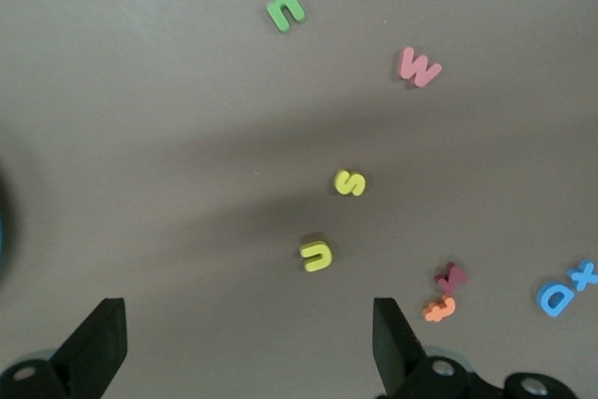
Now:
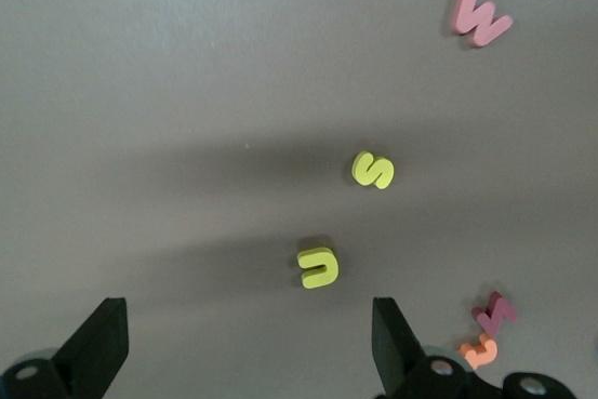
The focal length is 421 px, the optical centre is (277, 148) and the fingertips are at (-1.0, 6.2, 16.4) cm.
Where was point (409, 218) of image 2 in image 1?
[380, 215]
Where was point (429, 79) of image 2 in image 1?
[385, 113]
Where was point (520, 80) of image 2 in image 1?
[452, 107]
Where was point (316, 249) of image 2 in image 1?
[314, 243]
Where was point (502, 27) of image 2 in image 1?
[434, 72]
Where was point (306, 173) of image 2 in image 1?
[301, 188]
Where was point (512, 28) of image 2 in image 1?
[441, 72]
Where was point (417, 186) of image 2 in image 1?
[384, 191]
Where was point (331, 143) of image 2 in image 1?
[317, 164]
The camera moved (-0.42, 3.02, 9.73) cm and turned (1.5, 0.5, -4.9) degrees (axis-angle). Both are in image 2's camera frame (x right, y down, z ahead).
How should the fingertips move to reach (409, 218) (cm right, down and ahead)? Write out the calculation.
Same point in image 1: (380, 215)
Lens distortion: small
With the camera's turn undone = (380, 215) rotated by (-1.5, -0.5, 4.9) degrees = (370, 235)
Shift in x = 370 − 409 = -39 px
Pixels from centre = 370 − 277 = 93 px
Depth = (focal length × move right − pixels from centre × move ahead) / shift = (421 × (-0.42) − 93 × 9.73) / (-39) = (-176.82 − 904.89) / (-39) = -1081.71 / (-39) = 27.7 cm
Right of the camera = (x − centre x) × depth / focal length = (409 − 277) × 27.7 / 421 = 8.7 cm
Down from the camera = (y − centre y) × depth / focal length = (218 − 148) × 27.7 / 421 = 4.6 cm
Offset = (right, down, depth) − fingertips = (8.7, 4.6, 27.7) − (-1.0, 6.2, 16.4) = (9.7, -1.6, 11.3) cm
Is that point where the fingertips would close? no
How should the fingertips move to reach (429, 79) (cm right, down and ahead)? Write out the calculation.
Same point in image 1: (385, 113)
Lens distortion: small
With the camera's turn undone = (385, 113) rotated by (-1.5, -0.5, 4.9) degrees = (383, 133)
Shift in y = 133 − 79 = 54 px
Pixels from centre = 133 − 148 = -15 px
Depth = (focal length × move down − pixels from centre × move ahead) / shift = (421 × 3.02 − (-15) × 9.73) / 54 = (1271.42 − (-145.95)) / 54 = 1417.37 / 54 = 26.2 cm
Right of the camera = (x − centre x) × depth / focal length = (429 − 277) × 26.2 / 421 = 9.5 cm
Down from the camera = (y − centre y) × depth / focal length = (79 − 148) × 26.2 / 421 = -4.3 cm
Offset = (right, down, depth) − fingertips = (9.5, -4.3, 26.2) − (-1.0, 6.2, 16.4) = (10.5, -10.5, 9.8) cm
Is that point where the fingertips would close? no
